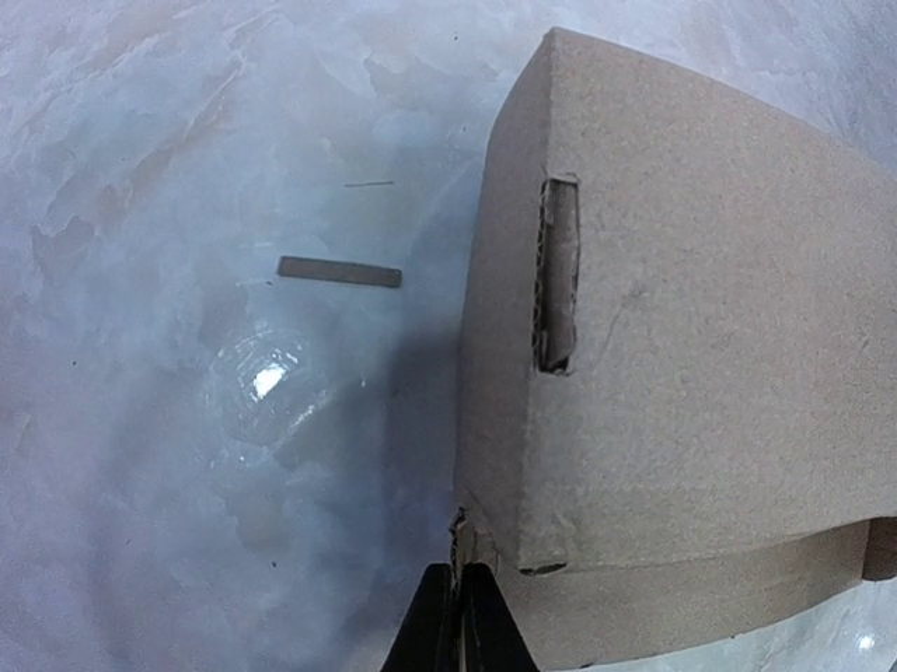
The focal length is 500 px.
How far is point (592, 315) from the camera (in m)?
0.07
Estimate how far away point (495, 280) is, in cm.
9.3
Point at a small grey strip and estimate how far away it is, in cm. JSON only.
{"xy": [295, 266], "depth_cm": 11.7}
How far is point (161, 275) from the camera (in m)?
0.11
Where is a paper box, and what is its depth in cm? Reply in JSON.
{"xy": [677, 412], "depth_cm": 7.1}
